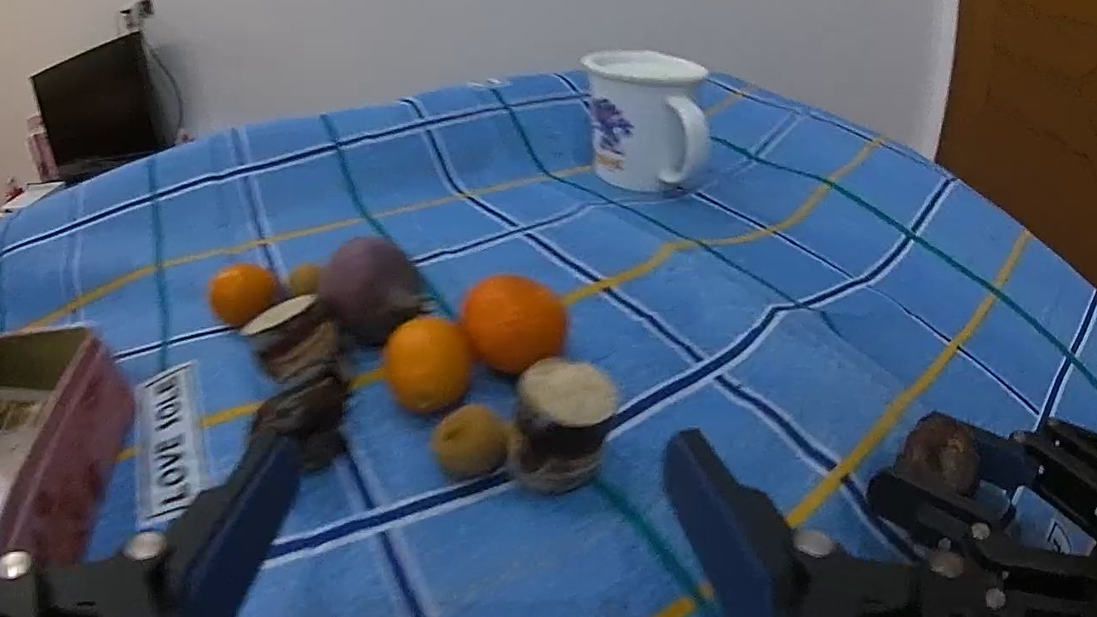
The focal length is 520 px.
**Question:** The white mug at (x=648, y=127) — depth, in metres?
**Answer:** approx. 0.354 m

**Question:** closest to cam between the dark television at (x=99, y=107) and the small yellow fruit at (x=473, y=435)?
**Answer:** the small yellow fruit

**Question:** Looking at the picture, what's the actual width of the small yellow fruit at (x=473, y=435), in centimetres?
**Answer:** approx. 2.7 cm

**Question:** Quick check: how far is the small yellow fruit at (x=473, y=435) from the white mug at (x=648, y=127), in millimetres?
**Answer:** approx. 276 mm

